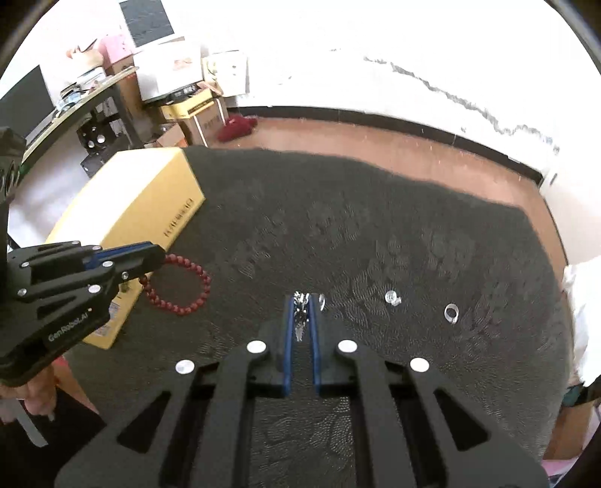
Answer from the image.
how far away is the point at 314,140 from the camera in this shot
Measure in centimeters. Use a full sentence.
The point at 314,140 appears at a camera distance of 128.6 centimeters.

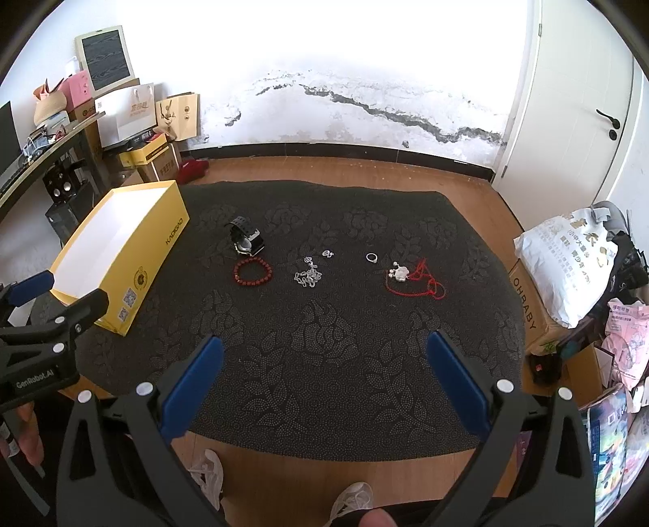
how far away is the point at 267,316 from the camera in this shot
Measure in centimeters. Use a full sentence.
The point at 267,316 appears at a camera distance of 35.6 centimeters.

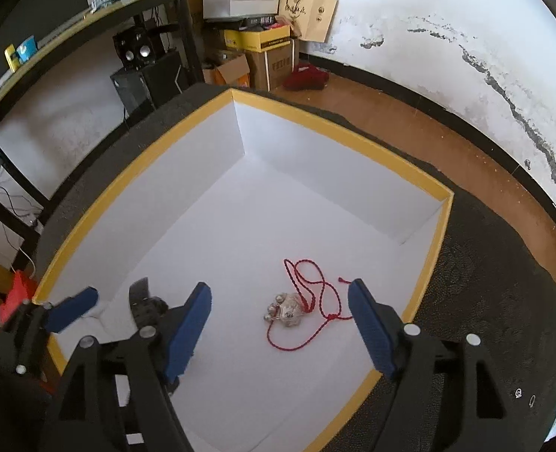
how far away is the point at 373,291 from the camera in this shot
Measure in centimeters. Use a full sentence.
The point at 373,291 appears at a camera distance of 21.6 centimeters.

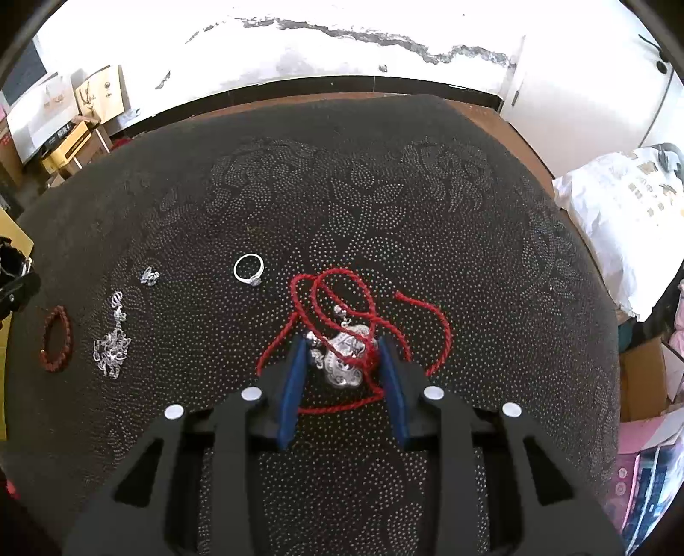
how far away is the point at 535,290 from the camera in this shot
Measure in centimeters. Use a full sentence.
The point at 535,290 appears at a camera distance of 14.4 centimeters.

